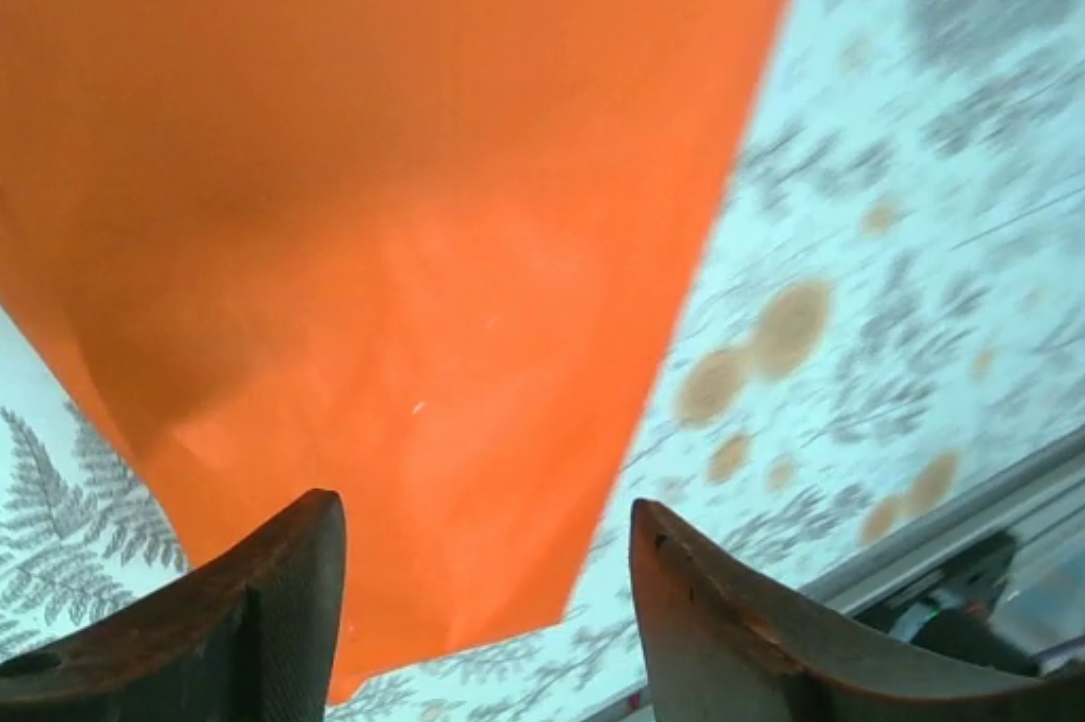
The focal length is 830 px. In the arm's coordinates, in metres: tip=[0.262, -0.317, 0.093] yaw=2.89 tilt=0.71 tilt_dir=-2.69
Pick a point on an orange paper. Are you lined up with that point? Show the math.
Orange paper: pixel (338, 183)
Spot straight below the gripper: (327, 379)
Error right in the picture: about 0.006 m
Error up in the picture: about 0.047 m
Picture right, in the arm's axes = (cos(yaw), sin(yaw)) = (cos(2.89), sin(2.89)) = (-0.969, 0.249)
Picture up, in the arm's axes = (-sin(yaw), cos(yaw)) = (-0.249, -0.969)
Move = error right * picture right + error up * picture up = 0.006 * (-0.969, 0.249) + 0.047 * (-0.249, -0.969) = (-0.018, -0.044) m
New position = tip + move = (0.262, -0.317) + (-0.018, -0.044) = (0.244, -0.361) m
Length of the move = sqrt((-0.018)^2 + (-0.044)^2) = 0.048 m
Lined up (within 0.02 m)? 0.048 >= 0.02, so no
